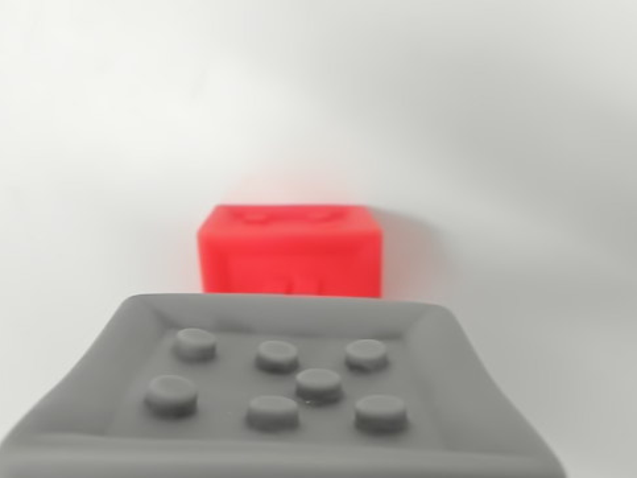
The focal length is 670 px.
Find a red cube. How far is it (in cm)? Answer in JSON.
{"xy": [305, 250], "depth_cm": 19.6}
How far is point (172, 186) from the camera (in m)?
0.241
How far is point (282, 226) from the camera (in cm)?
21.0
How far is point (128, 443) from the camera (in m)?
0.070
